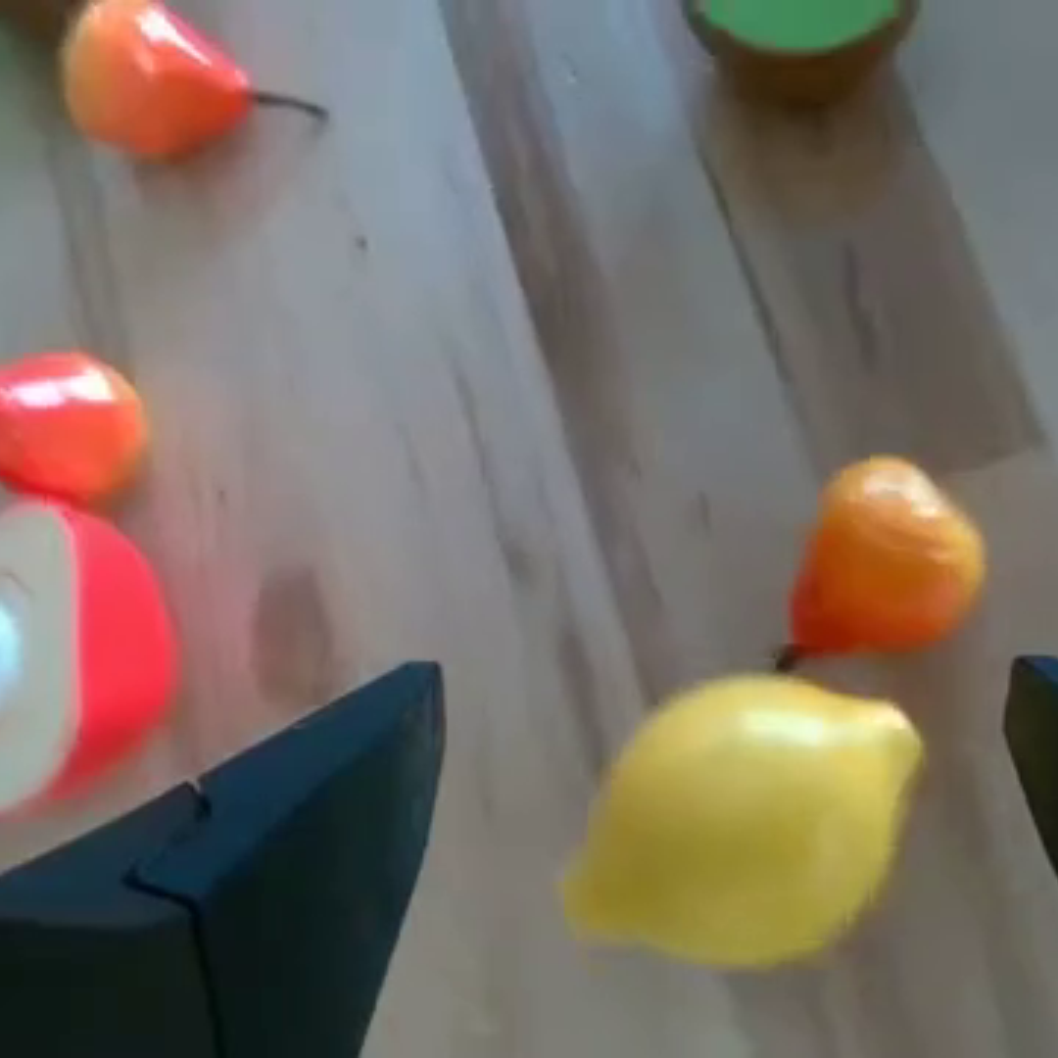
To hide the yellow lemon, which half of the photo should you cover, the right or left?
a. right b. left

a. right

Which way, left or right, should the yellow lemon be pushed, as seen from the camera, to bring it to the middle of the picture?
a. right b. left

b. left

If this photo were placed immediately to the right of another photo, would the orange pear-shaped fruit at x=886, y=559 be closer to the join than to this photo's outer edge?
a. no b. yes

a. no

